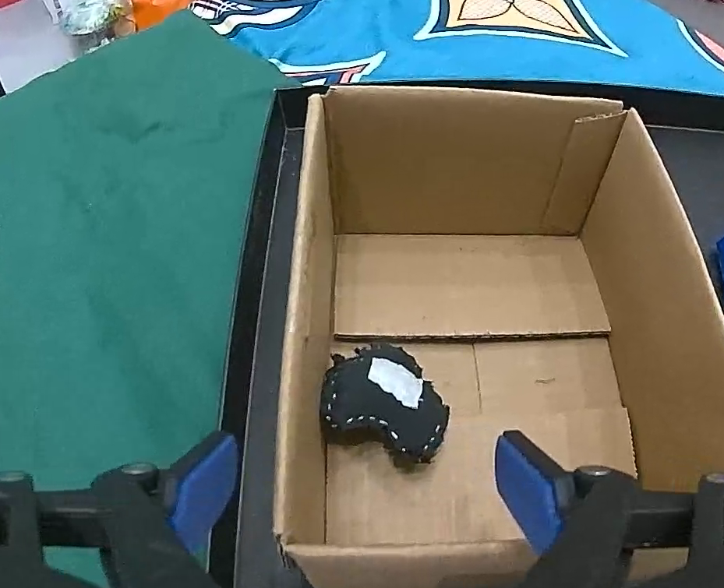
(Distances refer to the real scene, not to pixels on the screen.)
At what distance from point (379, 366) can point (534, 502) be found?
137mm

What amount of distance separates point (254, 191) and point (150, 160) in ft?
0.382

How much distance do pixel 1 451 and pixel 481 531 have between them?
24.7 centimetres

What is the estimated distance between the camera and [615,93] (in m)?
0.366

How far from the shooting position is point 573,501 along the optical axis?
0.095 metres

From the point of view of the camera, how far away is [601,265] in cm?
28.9

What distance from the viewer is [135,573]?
65 millimetres

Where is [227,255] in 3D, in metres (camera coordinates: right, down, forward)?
(-0.078, -0.022, 0.332)

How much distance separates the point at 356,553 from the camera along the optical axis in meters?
0.135

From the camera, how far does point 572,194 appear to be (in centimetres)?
29.2

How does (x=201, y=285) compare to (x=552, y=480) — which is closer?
(x=552, y=480)

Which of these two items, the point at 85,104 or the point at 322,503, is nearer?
the point at 322,503

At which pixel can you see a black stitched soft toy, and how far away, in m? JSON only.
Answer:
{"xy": [383, 406], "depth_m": 0.230}

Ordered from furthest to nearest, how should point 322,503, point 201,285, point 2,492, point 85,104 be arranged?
point 85,104 → point 201,285 → point 322,503 → point 2,492

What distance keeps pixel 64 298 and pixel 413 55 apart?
0.322 meters

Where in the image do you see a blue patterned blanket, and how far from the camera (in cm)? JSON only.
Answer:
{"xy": [500, 1], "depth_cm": 49.6}

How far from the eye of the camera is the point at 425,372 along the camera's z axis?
0.894 feet

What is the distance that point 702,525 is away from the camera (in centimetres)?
7.3

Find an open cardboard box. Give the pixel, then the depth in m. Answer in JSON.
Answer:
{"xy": [672, 266], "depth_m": 0.215}

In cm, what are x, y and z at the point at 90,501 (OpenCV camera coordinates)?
(-4.6, 3.5, 8.6)
